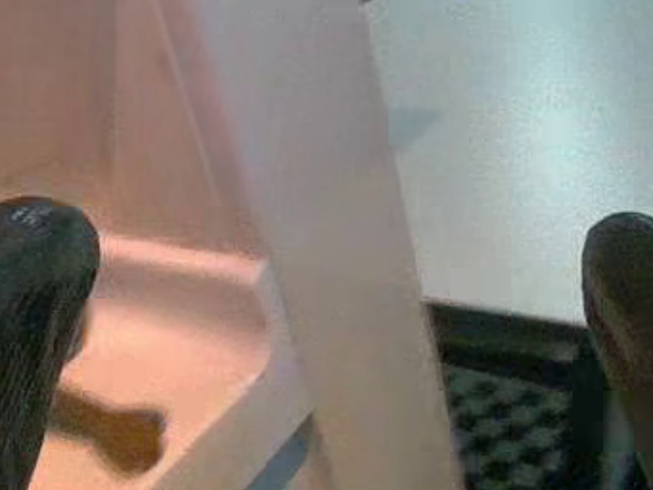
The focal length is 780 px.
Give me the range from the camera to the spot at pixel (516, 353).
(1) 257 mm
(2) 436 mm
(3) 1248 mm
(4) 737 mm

2

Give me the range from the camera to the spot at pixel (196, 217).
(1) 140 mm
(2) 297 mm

2

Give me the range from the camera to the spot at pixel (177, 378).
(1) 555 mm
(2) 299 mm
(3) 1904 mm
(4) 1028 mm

2

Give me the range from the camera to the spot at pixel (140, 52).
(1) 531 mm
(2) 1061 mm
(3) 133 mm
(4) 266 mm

4

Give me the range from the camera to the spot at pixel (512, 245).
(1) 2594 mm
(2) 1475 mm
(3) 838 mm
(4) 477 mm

4

